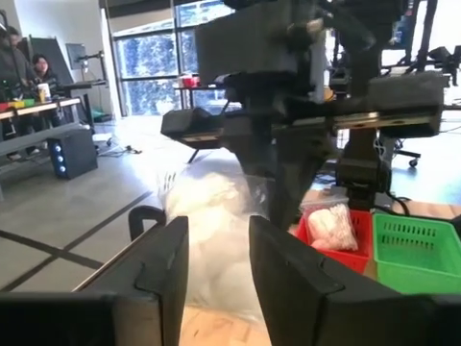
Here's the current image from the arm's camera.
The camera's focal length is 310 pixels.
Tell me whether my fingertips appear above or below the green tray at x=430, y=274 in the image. above
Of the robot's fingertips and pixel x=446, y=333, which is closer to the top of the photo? the robot's fingertips
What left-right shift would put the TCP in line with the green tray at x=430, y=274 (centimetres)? right: 30.1
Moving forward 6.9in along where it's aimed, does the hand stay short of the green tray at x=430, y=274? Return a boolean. true
